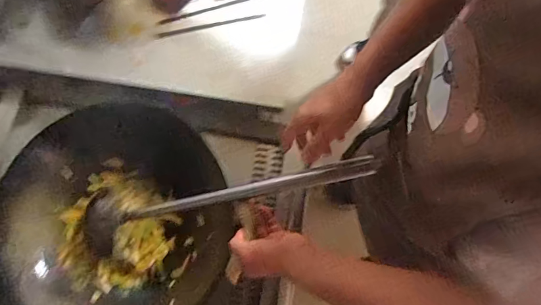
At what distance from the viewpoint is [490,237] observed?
0.961 ft

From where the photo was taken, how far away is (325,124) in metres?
0.503

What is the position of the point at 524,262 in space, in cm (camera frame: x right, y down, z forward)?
(17.1, 7.4, 26.8)

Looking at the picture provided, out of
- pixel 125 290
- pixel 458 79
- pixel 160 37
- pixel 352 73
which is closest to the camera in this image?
pixel 458 79

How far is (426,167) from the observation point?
1.262 ft

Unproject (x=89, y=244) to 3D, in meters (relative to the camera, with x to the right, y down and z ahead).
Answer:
(-0.346, 0.176, 0.755)

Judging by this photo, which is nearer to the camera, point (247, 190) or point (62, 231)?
point (247, 190)

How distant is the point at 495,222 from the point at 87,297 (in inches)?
27.29

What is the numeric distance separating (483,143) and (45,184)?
73.2 centimetres

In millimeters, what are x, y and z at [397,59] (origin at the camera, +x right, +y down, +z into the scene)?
(159, -116, 501)

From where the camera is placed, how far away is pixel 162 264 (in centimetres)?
74.5

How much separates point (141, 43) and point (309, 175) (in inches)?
18.44

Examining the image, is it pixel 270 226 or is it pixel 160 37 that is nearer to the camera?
pixel 270 226

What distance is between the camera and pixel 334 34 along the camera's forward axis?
213.9 cm

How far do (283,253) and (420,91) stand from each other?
281 millimetres

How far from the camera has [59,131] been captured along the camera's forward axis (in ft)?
2.363

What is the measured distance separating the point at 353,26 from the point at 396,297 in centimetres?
190.9

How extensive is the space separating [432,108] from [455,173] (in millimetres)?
87

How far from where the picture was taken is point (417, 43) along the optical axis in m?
0.489

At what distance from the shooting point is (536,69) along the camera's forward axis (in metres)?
0.256

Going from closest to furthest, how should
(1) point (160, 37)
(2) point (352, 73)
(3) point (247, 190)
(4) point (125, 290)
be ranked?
(2) point (352, 73)
(3) point (247, 190)
(4) point (125, 290)
(1) point (160, 37)

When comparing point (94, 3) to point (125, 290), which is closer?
point (125, 290)

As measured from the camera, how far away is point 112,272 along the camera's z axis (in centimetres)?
73.9
